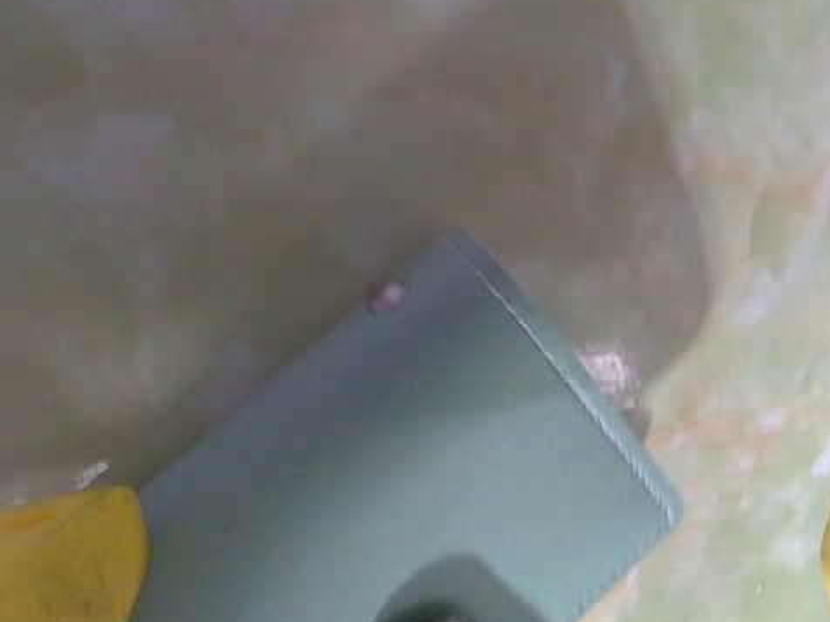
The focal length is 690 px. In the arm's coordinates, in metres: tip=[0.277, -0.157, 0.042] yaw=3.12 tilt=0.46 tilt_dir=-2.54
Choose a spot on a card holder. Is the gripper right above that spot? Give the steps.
Card holder: at (405, 513)
Going straight down, the gripper lands at: (467, 461)
Error right in the picture ≈ -0.009 m
Error up in the picture ≈ -0.007 m
Picture right, in the arm's axes = (cos(yaw), sin(yaw)) = (cos(3.12), sin(3.12)) = (-1.000, 0.022)
Picture up, in the arm's axes = (-sin(yaw), cos(yaw)) = (-0.022, -1.000)
Move = error right * picture right + error up * picture up = -0.009 * (-1.000, 0.022) + (-0.007) * (-0.022, -1.000) = (0.009, 0.007) m
Target = tip + move = (0.277, -0.157) + (0.009, 0.007) = (0.286, -0.150) m
Length of the move = sqrt(0.009^2 + 0.007^2) = 0.011 m
Lined up (within 0.02 m)? 0.011 < 0.02, so yes
